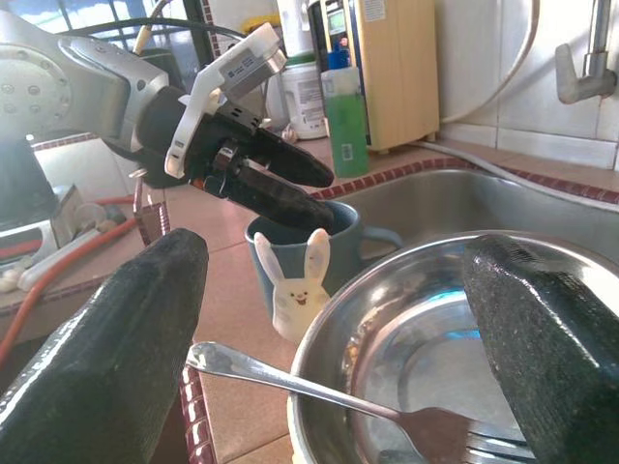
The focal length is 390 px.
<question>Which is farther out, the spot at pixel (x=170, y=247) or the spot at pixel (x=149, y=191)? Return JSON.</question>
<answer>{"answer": "spot at pixel (x=149, y=191)"}</answer>
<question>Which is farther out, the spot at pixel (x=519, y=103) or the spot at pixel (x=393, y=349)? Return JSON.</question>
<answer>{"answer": "spot at pixel (x=519, y=103)"}</answer>
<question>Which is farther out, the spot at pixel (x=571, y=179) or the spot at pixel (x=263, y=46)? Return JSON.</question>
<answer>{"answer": "spot at pixel (x=571, y=179)"}</answer>
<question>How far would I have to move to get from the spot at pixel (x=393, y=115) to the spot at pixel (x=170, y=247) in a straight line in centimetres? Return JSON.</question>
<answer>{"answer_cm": 66.6}</answer>
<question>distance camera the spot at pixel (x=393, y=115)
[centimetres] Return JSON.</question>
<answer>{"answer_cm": 69.2}</answer>
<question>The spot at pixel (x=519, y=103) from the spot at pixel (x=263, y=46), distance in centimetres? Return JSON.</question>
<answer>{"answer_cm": 52.9}</answer>
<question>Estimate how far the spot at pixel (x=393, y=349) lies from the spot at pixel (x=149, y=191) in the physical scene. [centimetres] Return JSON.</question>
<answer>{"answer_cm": 72.9}</answer>
